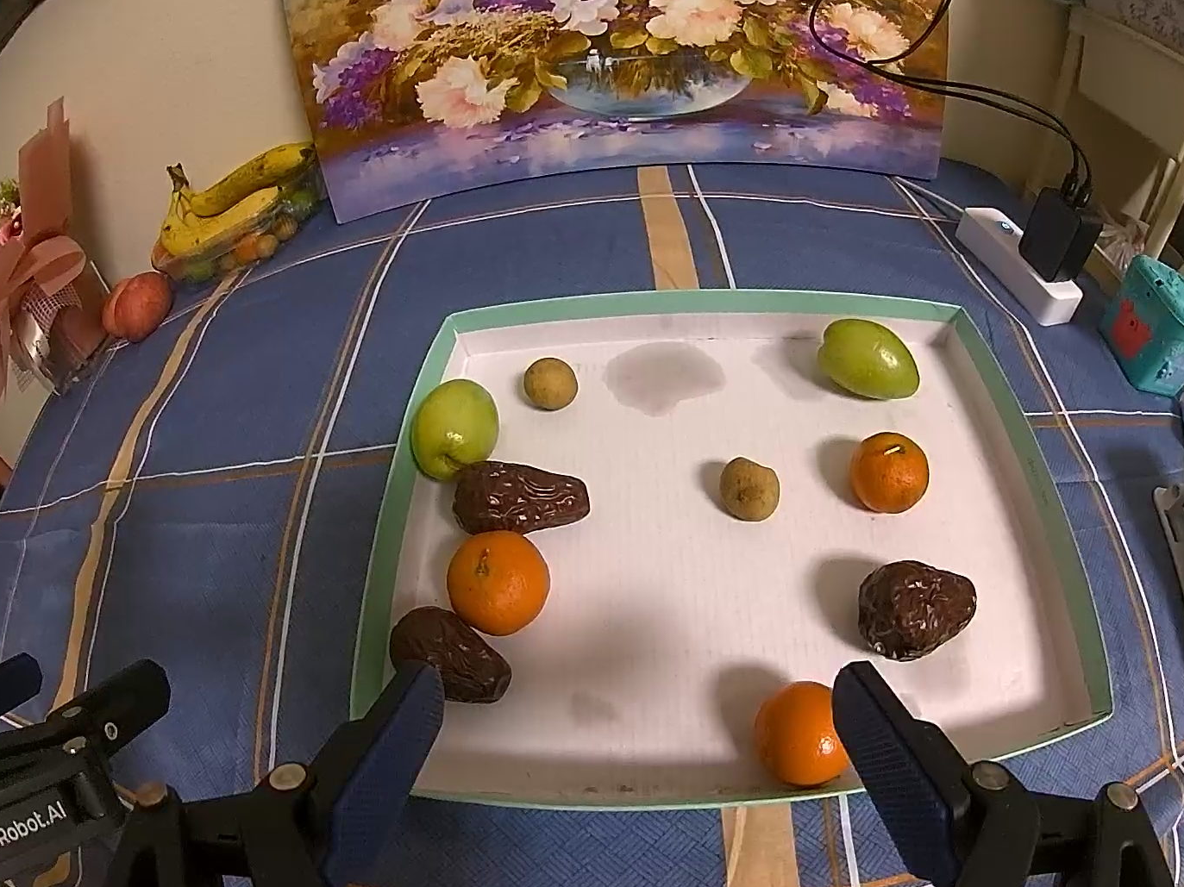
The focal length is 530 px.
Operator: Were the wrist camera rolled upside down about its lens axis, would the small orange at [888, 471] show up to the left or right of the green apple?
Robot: left
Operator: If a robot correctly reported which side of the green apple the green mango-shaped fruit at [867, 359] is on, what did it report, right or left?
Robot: right
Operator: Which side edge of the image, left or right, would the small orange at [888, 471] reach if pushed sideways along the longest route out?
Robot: left
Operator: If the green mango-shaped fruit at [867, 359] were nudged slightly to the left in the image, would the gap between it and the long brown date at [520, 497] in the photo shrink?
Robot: yes
